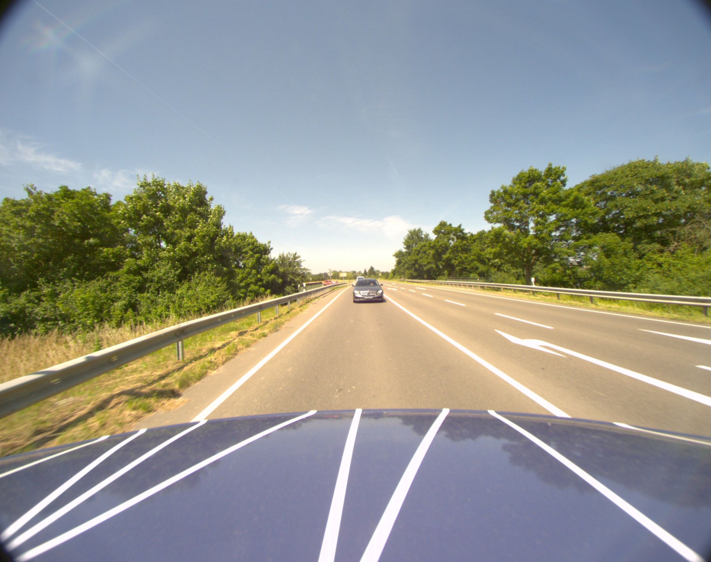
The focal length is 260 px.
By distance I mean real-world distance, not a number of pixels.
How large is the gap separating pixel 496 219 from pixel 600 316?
39.1 ft

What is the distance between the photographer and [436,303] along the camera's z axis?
14579 mm

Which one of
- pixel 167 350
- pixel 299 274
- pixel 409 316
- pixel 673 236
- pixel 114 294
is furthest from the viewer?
pixel 299 274

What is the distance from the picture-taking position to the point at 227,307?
14738mm

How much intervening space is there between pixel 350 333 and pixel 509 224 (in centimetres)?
1920

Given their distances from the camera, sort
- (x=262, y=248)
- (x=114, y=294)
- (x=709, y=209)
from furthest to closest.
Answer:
(x=262, y=248)
(x=709, y=209)
(x=114, y=294)

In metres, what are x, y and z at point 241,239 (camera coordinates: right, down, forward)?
(-12.91, -4.65, 29.26)

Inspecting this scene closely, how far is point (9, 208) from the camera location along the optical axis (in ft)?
36.4

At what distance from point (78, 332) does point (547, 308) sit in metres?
19.5

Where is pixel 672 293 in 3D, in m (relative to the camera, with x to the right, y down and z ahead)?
(13.49, 0.54, 10.82)

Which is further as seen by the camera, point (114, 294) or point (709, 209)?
point (709, 209)

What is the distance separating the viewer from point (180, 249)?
45.6 feet

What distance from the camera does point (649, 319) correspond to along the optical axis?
854 cm

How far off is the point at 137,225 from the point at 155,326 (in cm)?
633

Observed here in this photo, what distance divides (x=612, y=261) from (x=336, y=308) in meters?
15.0

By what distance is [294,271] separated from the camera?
33874mm

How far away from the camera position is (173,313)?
11.4m

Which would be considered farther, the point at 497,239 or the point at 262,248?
the point at 262,248

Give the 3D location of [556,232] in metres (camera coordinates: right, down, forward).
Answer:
(15.80, -3.78, 20.07)

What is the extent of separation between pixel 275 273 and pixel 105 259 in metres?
19.7

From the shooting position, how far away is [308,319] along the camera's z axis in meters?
10.7

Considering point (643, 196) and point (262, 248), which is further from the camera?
point (262, 248)

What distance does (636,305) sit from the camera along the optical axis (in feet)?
37.7
